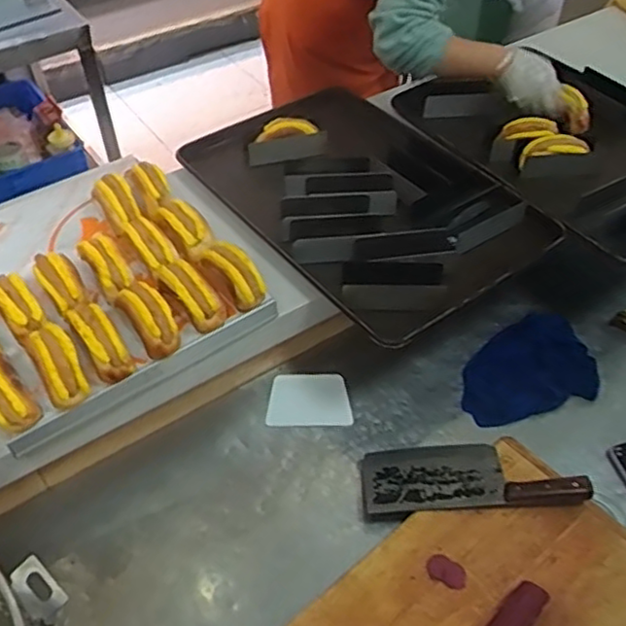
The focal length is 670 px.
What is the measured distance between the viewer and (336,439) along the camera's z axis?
1.001m

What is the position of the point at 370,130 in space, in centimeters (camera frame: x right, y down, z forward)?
(10.9, -34.3, 125.4)

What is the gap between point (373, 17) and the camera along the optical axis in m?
1.207

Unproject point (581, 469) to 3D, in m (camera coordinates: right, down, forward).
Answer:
(0.390, 0.226, 0.966)

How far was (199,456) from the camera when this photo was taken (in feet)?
3.213

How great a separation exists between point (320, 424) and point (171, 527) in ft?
0.848

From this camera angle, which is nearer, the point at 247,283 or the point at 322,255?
the point at 247,283

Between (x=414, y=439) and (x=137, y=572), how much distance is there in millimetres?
427

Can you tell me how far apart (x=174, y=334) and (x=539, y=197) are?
0.677 metres

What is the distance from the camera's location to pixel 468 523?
0.884 meters

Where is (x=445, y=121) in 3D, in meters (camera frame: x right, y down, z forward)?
(0.266, -0.383, 1.338)

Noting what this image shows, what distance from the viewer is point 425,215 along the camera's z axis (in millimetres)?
1093

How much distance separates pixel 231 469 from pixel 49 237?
458 millimetres

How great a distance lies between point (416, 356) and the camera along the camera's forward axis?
1099 millimetres

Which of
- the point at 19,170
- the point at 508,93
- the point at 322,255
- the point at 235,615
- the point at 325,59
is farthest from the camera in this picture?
the point at 19,170

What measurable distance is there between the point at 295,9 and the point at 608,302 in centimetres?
86.5

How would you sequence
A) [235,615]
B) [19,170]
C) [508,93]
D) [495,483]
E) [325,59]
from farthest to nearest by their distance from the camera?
[19,170] → [325,59] → [508,93] → [495,483] → [235,615]

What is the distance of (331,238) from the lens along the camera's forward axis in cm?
102.6

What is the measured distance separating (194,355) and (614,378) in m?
0.671

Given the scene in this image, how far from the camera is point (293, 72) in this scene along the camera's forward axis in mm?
1471

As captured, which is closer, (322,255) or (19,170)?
(322,255)

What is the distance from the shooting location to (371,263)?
39.00 inches
